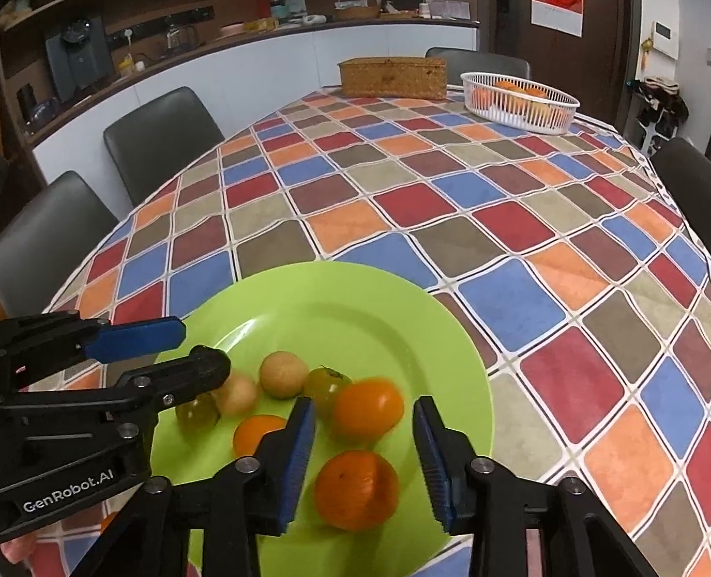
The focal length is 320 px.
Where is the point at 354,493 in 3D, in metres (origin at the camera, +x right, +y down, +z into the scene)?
(-0.001, 0.085, 0.113)

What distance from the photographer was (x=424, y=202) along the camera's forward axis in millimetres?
320

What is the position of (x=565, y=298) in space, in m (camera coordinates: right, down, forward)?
(0.169, 0.005, 0.217)

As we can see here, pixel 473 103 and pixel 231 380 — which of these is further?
pixel 473 103

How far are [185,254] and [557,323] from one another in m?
0.354

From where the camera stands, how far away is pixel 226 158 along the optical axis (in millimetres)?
493

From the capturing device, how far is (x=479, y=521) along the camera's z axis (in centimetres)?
5.6

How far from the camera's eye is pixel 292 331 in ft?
0.703

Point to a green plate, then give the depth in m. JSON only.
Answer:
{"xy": [359, 284], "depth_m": 0.222}

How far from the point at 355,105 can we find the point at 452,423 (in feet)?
2.256

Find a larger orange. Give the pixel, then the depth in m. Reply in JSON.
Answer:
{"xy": [356, 489], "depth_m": 0.114}

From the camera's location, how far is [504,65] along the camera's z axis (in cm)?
77.7

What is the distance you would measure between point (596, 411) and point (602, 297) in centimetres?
11.1

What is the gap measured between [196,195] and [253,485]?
1.447 ft

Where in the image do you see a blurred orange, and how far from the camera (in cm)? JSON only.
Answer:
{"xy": [367, 410], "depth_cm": 14.6}

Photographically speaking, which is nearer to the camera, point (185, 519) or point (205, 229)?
point (185, 519)

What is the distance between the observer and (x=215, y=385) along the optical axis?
5.23 inches

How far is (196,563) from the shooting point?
10.1 cm

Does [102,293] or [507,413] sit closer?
[507,413]

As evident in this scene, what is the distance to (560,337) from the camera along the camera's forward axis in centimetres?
19.4
